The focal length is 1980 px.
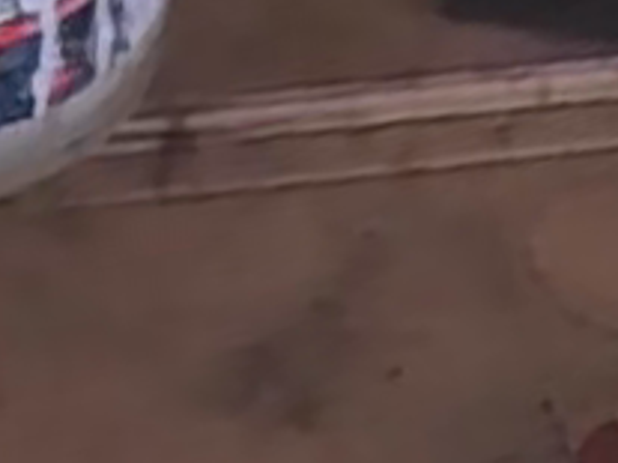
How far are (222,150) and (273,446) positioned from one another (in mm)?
113

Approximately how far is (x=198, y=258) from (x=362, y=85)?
87 mm

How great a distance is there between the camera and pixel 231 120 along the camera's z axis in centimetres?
65.3

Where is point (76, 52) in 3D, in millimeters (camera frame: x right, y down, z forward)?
(-67, -52, 587)

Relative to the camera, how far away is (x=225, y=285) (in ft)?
2.013

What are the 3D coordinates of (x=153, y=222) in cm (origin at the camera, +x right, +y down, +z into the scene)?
(-4.8, -0.3, 63.2)

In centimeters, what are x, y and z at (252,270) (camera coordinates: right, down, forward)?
(-1.7, 1.2, 61.8)

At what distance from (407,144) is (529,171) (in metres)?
0.041

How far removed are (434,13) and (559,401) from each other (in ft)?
0.505

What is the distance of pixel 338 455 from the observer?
0.580 m

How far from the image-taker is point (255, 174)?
644 millimetres

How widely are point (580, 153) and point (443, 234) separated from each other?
0.057 metres

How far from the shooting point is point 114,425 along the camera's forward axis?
580 millimetres

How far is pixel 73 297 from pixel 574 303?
153mm

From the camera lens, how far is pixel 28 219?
0.629m

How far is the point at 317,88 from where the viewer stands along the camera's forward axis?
0.660 meters

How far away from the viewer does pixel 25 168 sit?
62.0 centimetres

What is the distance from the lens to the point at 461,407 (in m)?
0.589
